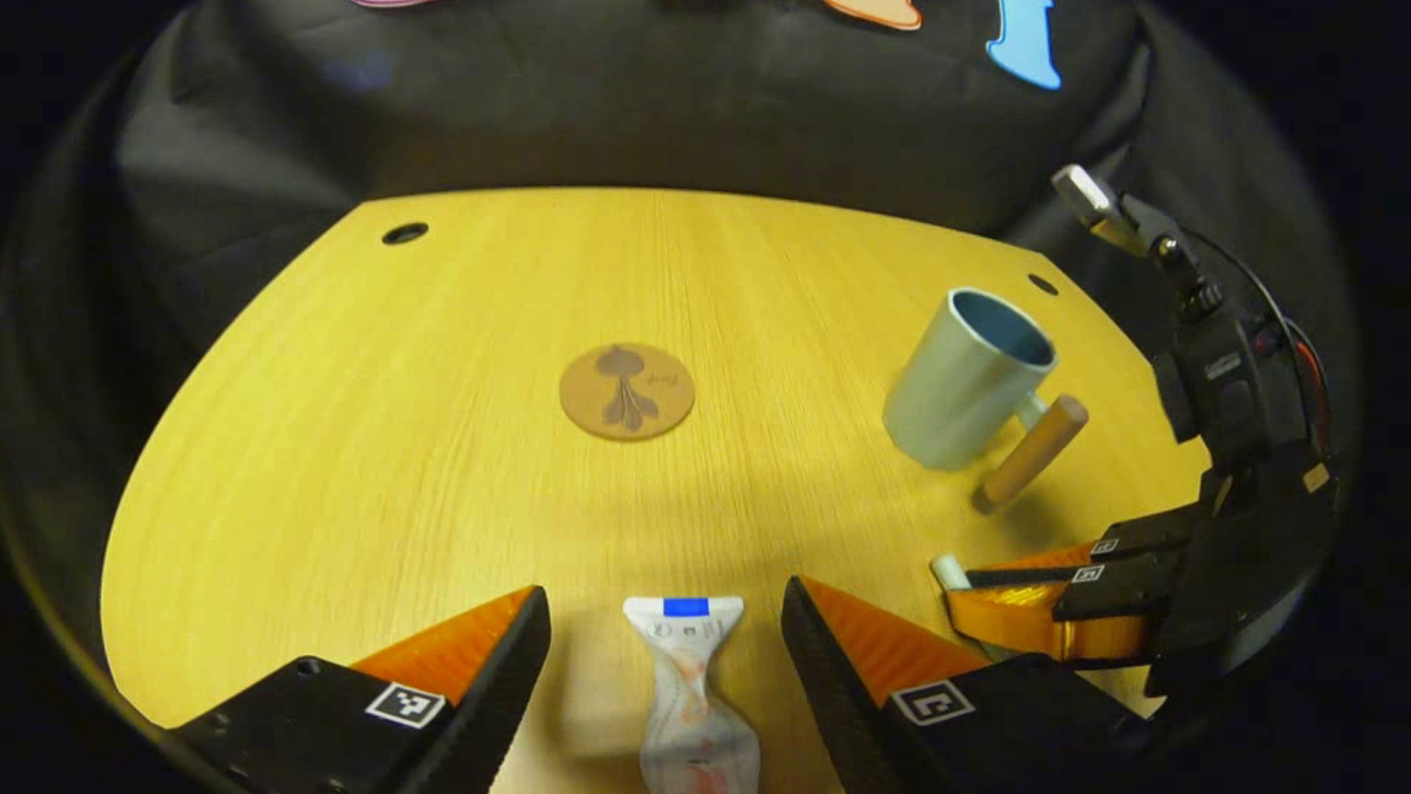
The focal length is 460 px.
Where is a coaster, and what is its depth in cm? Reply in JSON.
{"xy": [626, 391], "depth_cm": 27.7}
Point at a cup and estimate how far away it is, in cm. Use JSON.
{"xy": [969, 377], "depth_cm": 20.1}
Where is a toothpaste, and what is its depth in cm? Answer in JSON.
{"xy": [693, 723], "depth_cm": 13.4}
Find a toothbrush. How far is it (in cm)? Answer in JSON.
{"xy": [948, 571], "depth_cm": 19.1}
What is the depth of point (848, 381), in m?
0.297
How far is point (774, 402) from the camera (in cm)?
28.2
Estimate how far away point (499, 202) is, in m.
0.481
